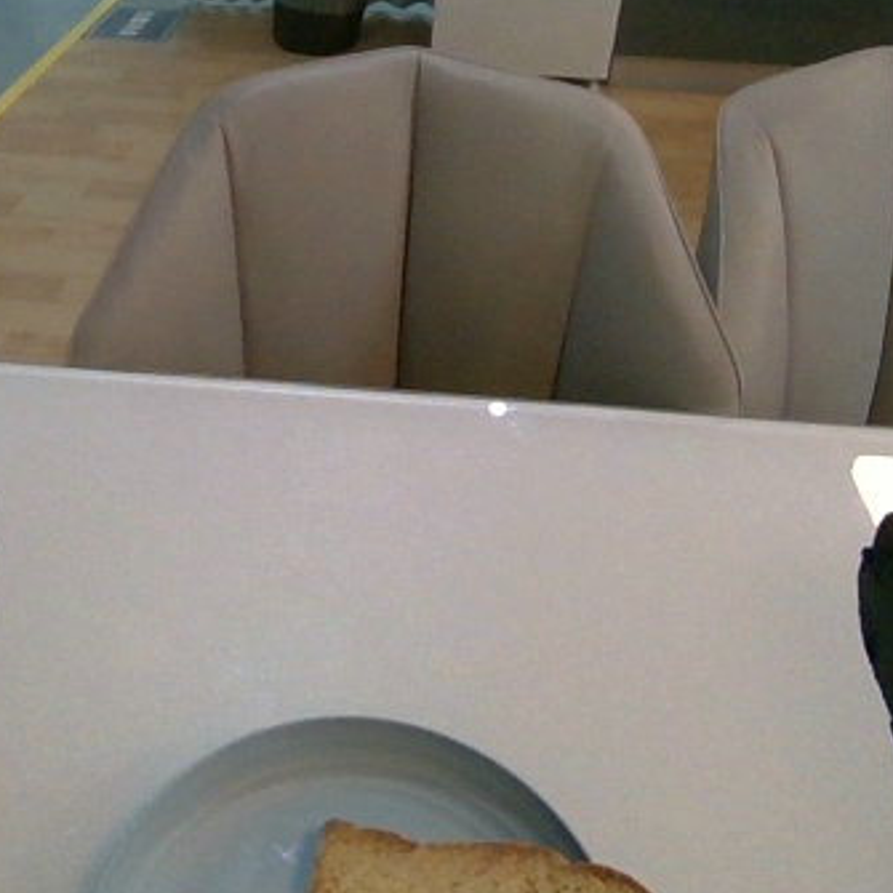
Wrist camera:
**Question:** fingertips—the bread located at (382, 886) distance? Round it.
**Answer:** About 35 cm from the bread located at (382, 886).

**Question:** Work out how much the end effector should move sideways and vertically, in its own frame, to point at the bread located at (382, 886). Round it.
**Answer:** The gripper should go 1 cm to the right and 31 cm down.

